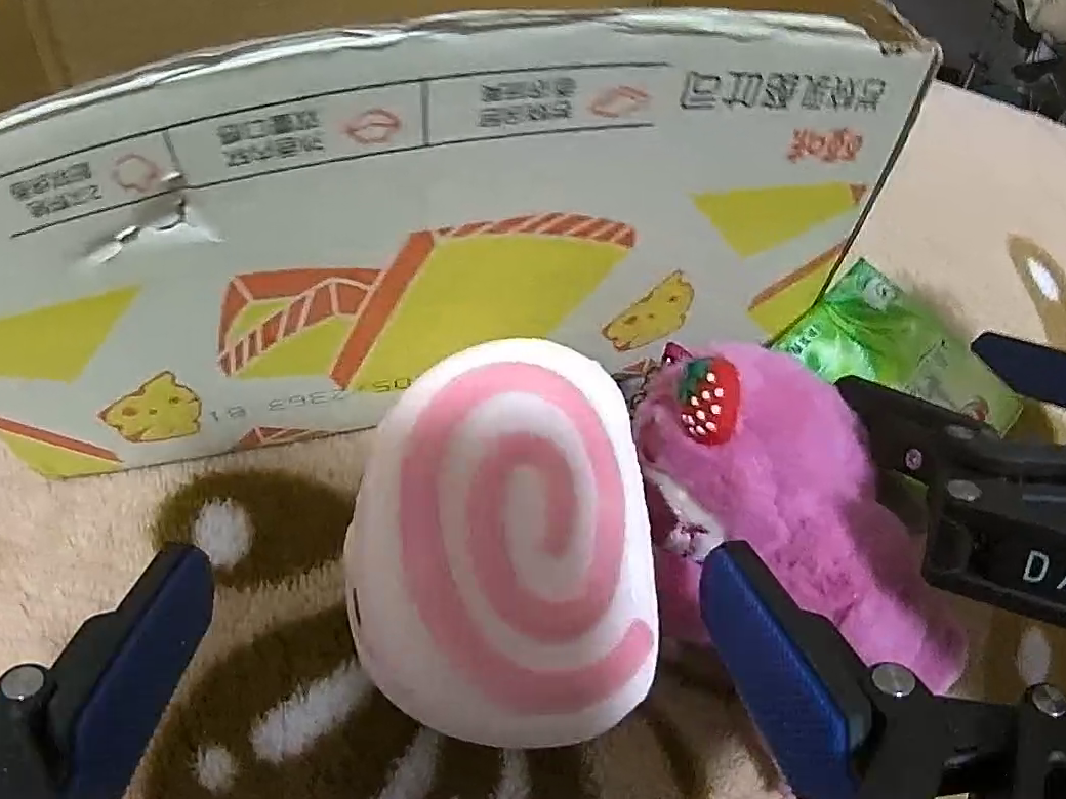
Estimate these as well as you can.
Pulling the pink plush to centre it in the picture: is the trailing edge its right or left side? Right
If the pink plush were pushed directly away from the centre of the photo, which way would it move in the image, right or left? Right
